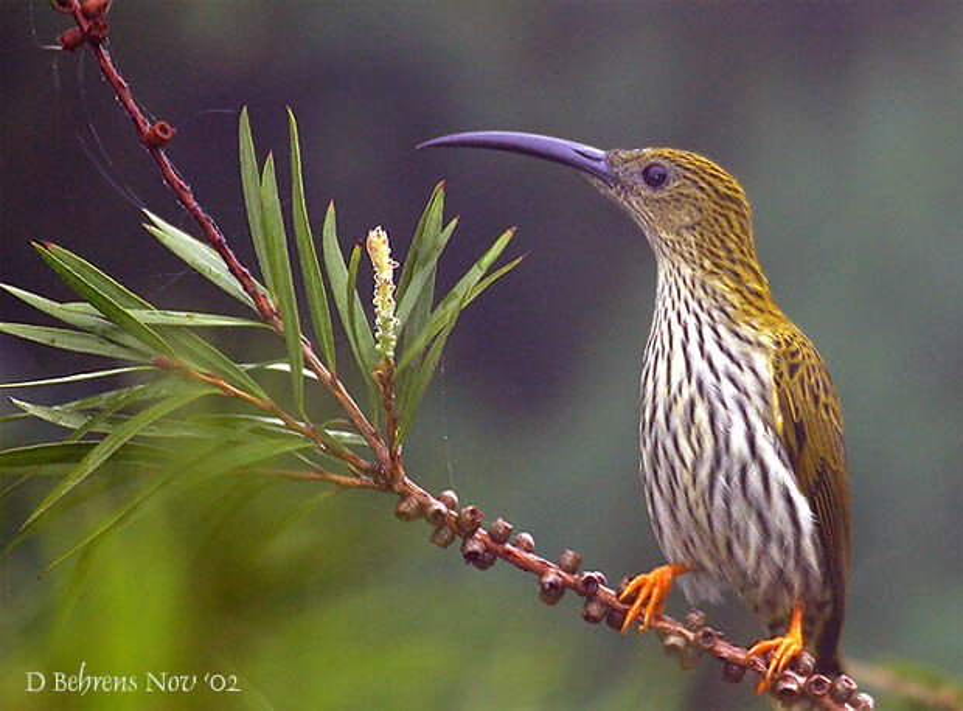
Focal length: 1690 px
### Determine whether the bird at pixel (726, 410) is wider than 2.1 centimeters.
yes

### What size is the green leaf at pixel (179, 472) along its longest edge?
close to 5 centimeters

### I'd like the distance from the camera to the green leaf at pixel (179, 472).
About 29 centimeters.

